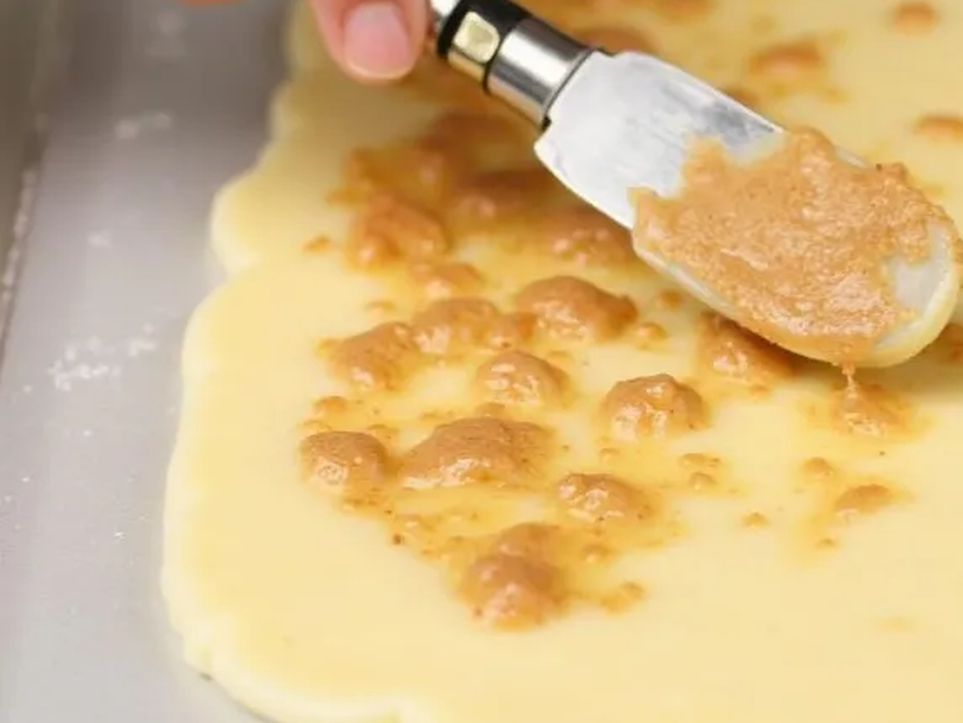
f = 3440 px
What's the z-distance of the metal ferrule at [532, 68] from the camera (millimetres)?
Roughly 519 millimetres from the viewpoint.

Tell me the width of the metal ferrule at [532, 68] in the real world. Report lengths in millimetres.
13 millimetres or so.

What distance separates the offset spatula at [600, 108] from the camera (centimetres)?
51.4 centimetres or so.

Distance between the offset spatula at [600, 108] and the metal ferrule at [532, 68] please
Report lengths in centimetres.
Best guess: 1.3 centimetres.

